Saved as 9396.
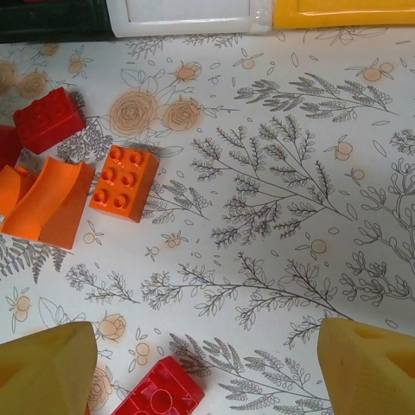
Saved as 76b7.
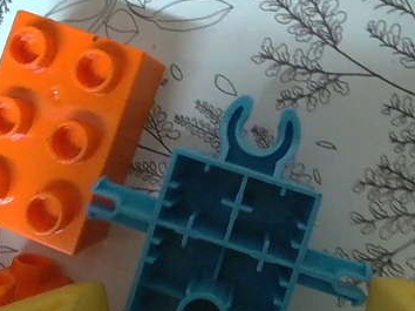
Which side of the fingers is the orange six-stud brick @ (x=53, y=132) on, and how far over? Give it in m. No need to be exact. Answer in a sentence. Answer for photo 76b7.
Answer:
My estimate is 0.04 m left.
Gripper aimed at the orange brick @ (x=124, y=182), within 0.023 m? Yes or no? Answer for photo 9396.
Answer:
no
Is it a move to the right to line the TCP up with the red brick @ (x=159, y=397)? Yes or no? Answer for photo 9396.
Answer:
no
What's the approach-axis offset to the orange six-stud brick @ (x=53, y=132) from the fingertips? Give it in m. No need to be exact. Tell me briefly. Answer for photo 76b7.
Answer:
0.02 m ahead.
